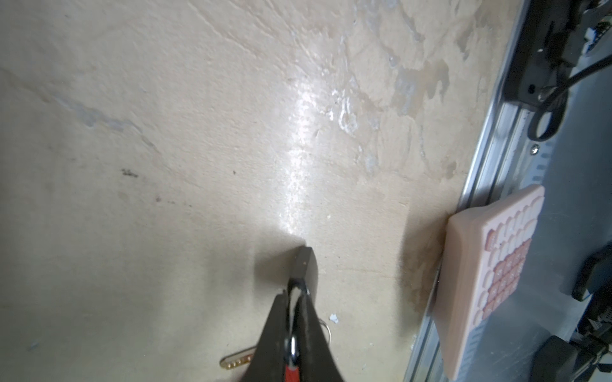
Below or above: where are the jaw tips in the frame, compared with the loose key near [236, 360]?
above
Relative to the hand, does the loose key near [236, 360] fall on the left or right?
left
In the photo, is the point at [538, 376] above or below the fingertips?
below
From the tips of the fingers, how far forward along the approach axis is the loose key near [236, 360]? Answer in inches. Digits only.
0.4
